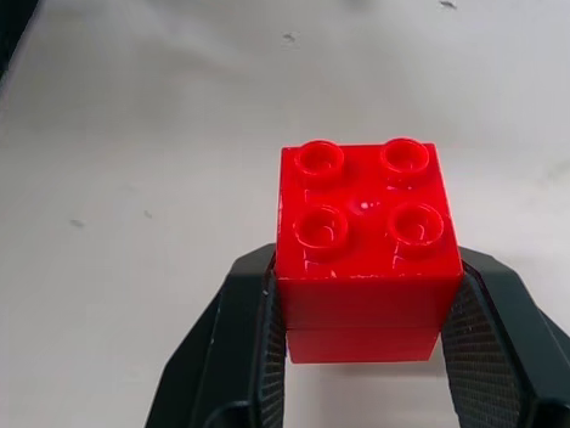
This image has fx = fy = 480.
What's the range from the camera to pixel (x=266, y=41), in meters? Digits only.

0.193

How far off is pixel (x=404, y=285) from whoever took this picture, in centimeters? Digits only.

7.9

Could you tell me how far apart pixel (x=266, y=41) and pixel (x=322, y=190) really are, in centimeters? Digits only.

12.5

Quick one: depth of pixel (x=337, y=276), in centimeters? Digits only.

7.8

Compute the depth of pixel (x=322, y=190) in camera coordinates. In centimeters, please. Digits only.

8.7

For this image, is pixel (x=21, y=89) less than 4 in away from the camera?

no

